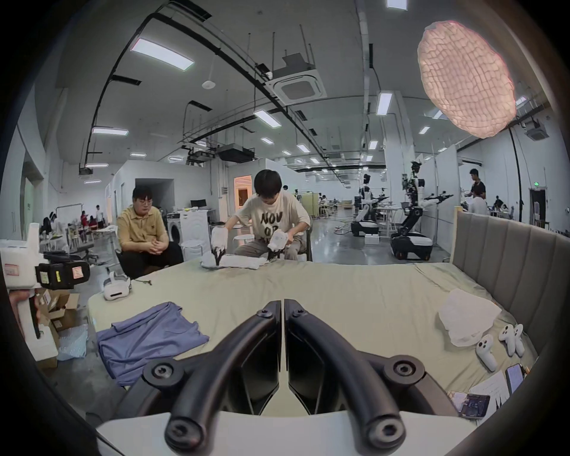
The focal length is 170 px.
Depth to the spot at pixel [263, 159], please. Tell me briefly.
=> Maybe 7.22m.
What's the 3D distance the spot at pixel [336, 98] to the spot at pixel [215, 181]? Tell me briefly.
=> Around 6.41m.
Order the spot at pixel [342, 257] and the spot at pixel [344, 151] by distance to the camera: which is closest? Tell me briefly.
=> That would be the spot at pixel [342, 257].
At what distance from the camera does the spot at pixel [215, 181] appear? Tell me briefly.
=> Roughly 7.43m from the viewpoint.
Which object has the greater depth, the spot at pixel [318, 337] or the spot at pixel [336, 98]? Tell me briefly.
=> The spot at pixel [336, 98].
